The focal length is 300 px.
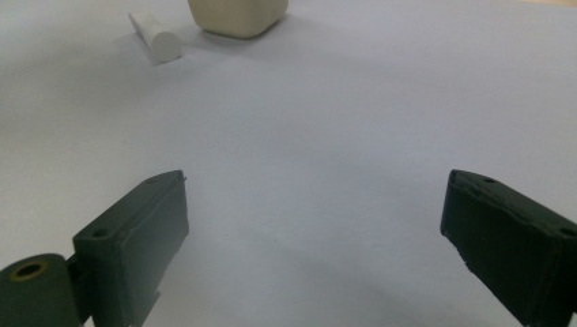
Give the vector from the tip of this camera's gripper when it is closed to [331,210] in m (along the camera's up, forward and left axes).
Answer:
(-0.019, 0.044, -0.014)

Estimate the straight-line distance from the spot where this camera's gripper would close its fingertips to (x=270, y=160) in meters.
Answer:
0.073

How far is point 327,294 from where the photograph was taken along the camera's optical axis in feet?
0.424

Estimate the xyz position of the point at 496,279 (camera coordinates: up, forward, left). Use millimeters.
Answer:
(-30, 76, -54)

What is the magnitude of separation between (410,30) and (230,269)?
0.266 metres

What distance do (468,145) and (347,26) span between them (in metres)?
0.175

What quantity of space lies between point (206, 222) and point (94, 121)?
133mm

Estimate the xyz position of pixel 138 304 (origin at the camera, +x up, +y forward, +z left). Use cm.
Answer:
(-3.1, 6.4, 3.3)

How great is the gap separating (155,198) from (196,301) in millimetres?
77

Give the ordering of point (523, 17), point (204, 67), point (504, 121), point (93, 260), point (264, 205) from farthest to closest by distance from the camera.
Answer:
point (523, 17)
point (204, 67)
point (504, 121)
point (264, 205)
point (93, 260)

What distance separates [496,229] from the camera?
0.075 meters

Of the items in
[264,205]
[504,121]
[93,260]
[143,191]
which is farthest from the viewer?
[504,121]

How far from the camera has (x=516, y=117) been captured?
0.634ft

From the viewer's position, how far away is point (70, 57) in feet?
0.942

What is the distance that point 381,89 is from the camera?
222mm

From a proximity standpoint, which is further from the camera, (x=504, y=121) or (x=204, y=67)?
(x=204, y=67)

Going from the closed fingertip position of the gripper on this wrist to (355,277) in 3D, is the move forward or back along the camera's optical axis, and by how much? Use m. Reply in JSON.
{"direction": "forward", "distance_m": 0.021}

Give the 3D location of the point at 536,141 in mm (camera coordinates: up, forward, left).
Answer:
(13, 179, -152)

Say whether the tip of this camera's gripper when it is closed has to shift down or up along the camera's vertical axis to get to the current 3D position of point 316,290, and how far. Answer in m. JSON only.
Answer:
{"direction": "down", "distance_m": 0.050}

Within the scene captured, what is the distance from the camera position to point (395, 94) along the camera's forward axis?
21.6cm

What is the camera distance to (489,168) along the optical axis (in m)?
0.168

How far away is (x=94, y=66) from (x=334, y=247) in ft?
0.899

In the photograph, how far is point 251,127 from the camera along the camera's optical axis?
0.203m

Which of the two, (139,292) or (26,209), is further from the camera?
(26,209)

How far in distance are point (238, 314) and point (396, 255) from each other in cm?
7.6

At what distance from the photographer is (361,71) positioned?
23.9 centimetres
